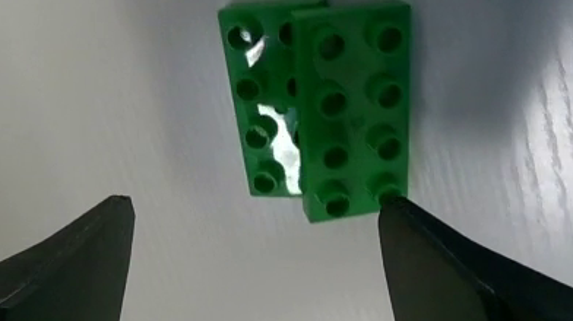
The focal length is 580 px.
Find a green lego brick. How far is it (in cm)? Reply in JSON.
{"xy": [353, 50], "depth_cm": 15.4}
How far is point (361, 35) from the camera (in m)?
0.15
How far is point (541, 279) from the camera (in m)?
0.09
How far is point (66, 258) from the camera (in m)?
0.10
